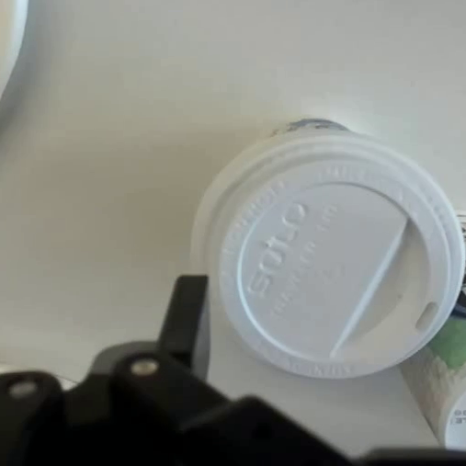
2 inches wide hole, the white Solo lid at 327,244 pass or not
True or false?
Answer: false
